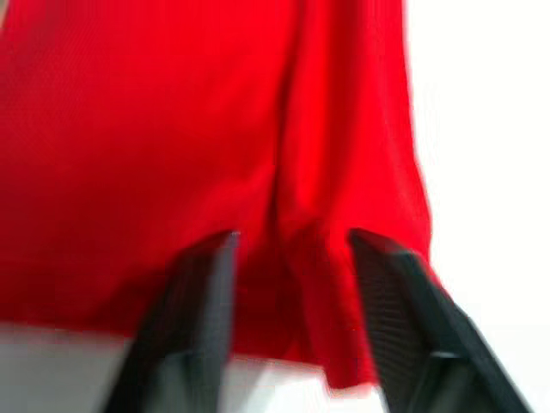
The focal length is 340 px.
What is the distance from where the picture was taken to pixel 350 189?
120mm

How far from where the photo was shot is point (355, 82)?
0.13 meters

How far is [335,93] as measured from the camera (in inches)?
5.18

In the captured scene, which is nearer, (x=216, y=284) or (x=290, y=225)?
(x=216, y=284)

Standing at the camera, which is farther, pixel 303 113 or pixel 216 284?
pixel 303 113

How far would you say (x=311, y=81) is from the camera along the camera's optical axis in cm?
13.0

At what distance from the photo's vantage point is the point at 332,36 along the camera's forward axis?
13.7 cm

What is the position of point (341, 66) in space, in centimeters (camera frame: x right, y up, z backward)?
(2.7, 5.6, -13.5)

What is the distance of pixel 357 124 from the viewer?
12.8 centimetres

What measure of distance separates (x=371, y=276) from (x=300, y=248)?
31 mm

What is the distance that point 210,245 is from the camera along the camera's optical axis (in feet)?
0.26

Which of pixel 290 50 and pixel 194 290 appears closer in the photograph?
pixel 194 290

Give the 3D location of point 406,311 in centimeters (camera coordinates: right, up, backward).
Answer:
(2.5, -2.0, -6.5)

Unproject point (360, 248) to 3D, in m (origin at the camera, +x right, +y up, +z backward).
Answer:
(0.022, -0.011, -0.088)

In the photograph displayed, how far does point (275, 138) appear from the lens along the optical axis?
4.72 inches

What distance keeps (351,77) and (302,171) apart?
0.153ft

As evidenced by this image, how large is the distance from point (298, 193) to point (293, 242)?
17 millimetres

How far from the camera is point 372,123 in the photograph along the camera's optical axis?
0.424ft

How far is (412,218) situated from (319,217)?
4.0cm

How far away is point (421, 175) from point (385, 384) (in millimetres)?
95

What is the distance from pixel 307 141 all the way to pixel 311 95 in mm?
20
